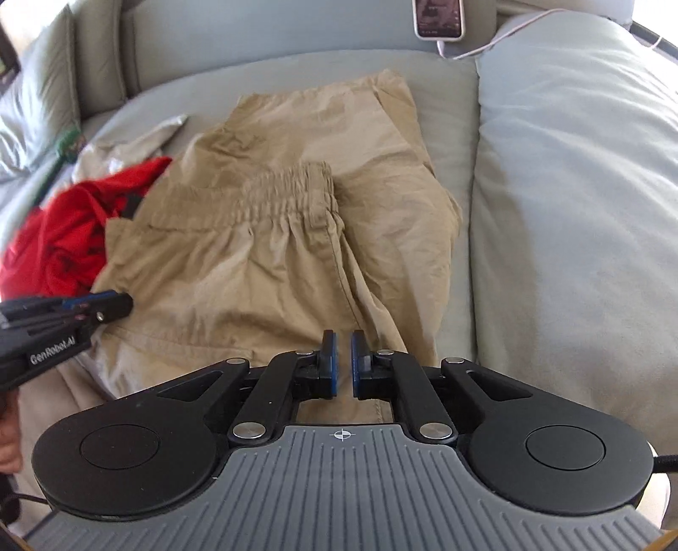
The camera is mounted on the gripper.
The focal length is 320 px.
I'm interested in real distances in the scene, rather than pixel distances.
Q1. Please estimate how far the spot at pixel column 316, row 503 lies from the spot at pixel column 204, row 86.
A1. 66.9 centimetres

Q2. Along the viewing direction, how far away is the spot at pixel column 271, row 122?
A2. 35.1 centimetres

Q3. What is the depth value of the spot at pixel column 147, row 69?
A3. 60.0 centimetres

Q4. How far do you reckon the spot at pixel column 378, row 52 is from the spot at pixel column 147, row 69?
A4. 63.5 centimetres

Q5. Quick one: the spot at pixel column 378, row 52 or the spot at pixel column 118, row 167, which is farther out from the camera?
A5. the spot at pixel column 378, row 52

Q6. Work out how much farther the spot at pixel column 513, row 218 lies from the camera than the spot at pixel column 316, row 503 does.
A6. 18.8 centimetres

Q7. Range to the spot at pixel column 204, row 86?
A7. 50.2 centimetres

